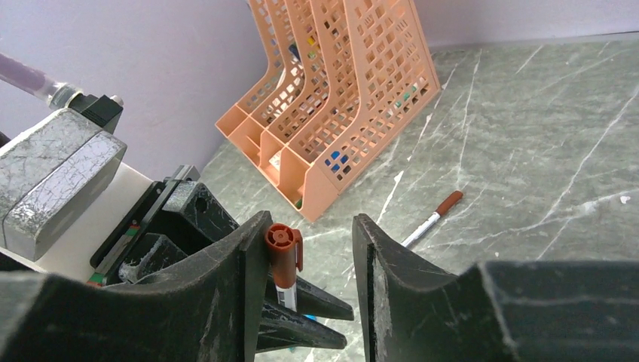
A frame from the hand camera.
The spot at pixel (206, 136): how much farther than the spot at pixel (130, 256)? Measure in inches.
26.6
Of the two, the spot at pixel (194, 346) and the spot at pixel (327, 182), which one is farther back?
spot at pixel (327, 182)
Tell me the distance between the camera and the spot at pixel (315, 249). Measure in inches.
20.0
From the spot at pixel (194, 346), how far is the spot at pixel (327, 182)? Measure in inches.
17.6
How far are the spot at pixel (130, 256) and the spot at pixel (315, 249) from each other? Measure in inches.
15.0
